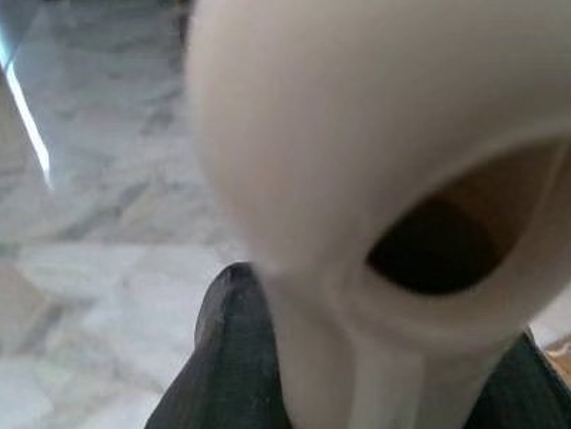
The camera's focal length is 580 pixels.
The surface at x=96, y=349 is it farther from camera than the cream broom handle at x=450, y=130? yes
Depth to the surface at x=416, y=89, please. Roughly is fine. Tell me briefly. It's about 47 mm away.
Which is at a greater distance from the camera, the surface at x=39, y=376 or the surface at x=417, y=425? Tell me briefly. the surface at x=39, y=376
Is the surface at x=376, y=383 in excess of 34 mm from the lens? yes
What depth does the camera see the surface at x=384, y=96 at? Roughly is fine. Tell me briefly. Roughly 48 mm from the viewpoint.
